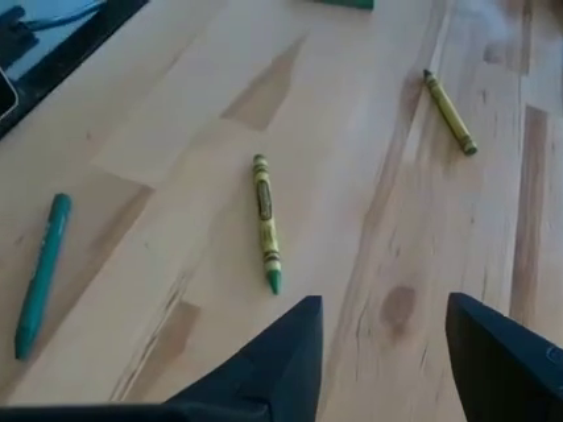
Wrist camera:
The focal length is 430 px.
Suppose the image is mirrored so that its top and bottom trade places. Is the teal pen at (34,303) then on the right or left side? -> left
To get farther from the teal pen at (34,303), which way should the gripper slide sideways in the camera's view, right or left? -> right
Holding the olive crayon at (260,164) still, which way must the gripper be shifted, left or right as the camera sees it, to end up at the olive crayon at (260,164)? -> left
Sorting the olive crayon at (260,164) and the teal pen at (34,303) by pixel row counted from the top, smallest first, which ends up first in the list: the teal pen at (34,303) or the olive crayon at (260,164)? -> the olive crayon
